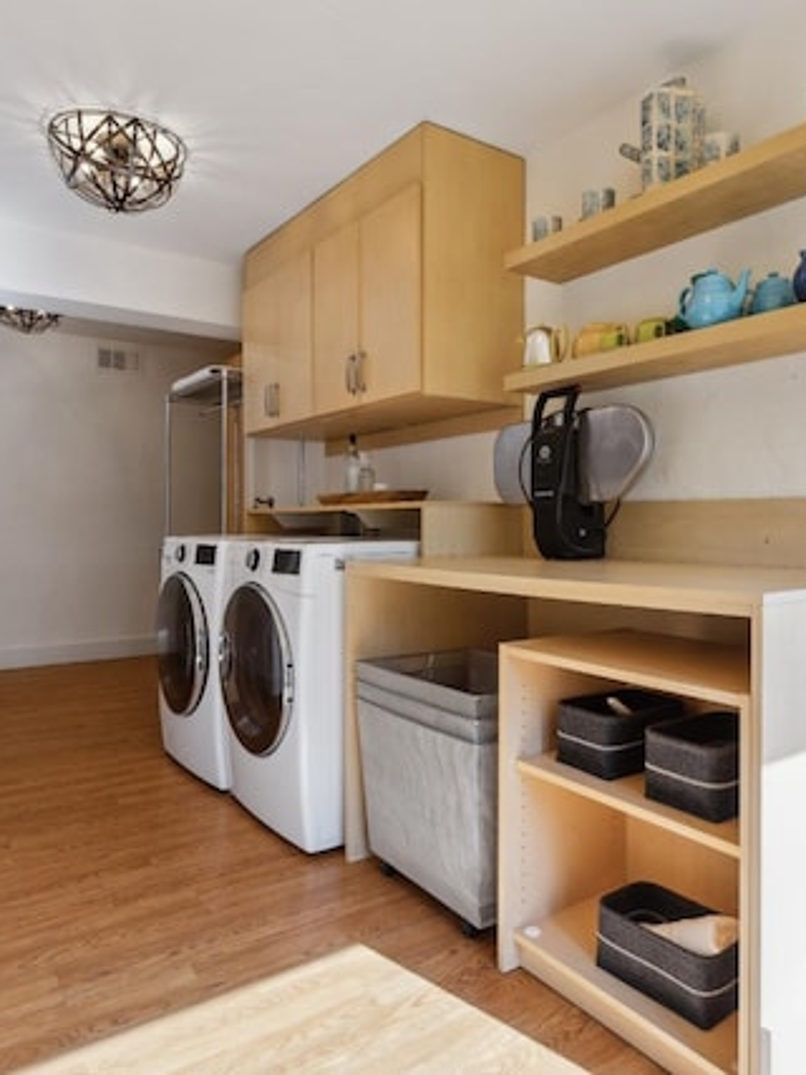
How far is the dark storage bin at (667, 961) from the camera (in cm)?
134.8
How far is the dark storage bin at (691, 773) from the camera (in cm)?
129.3
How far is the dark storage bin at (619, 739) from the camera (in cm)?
149.9
